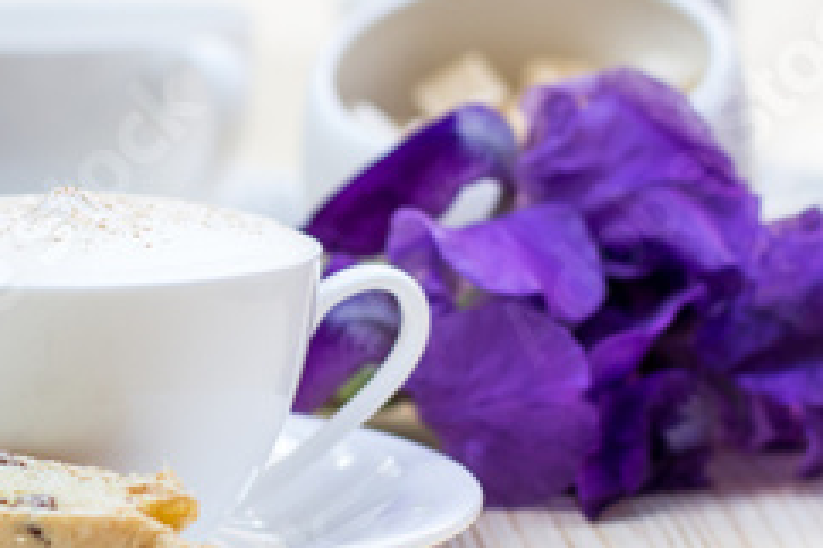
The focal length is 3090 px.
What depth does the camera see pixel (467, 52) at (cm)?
About 77.1 cm.
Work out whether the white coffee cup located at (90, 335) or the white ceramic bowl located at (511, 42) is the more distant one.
The more distant is the white ceramic bowl.
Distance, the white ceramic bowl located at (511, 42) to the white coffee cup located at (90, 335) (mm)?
Close to 250 mm.
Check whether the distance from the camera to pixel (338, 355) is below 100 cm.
Yes.
